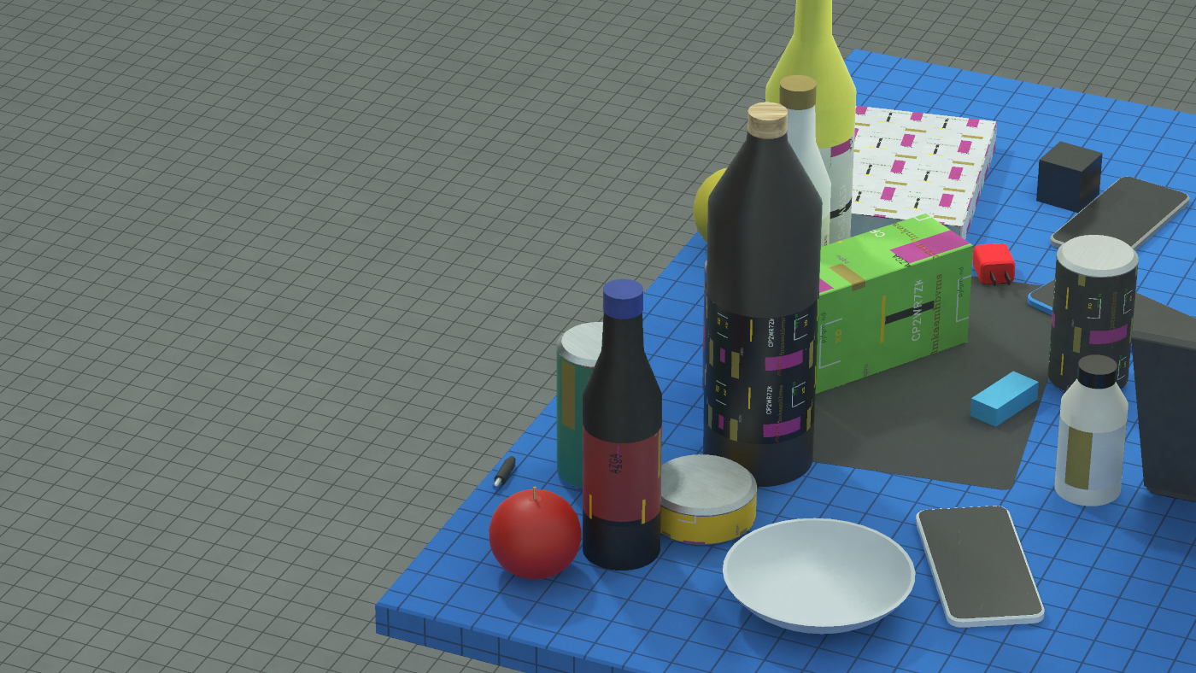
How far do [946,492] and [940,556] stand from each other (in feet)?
0.34

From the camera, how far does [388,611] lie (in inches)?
112.37

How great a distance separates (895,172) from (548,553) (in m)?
0.69

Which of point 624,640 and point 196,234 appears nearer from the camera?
point 624,640

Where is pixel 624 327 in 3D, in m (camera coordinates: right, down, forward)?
(0.019, -0.007, 2.801)

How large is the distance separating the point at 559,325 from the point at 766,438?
149.5cm

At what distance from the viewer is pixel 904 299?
312.2 cm

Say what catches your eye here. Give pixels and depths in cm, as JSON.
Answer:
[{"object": "phone", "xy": [979, 567], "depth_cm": 288.4}]

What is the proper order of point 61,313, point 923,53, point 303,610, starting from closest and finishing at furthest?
point 303,610, point 61,313, point 923,53

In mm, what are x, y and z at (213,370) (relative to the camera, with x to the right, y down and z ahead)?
(-443, 39, 4364)

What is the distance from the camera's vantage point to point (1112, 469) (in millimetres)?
2961

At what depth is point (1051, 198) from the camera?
339.2 cm

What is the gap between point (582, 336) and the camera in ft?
9.70

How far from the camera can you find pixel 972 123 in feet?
11.39

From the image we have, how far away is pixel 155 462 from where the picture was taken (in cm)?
419.4

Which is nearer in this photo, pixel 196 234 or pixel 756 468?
pixel 756 468

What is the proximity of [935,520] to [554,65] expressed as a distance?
7.165 ft

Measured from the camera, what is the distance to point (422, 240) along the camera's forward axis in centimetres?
462.9
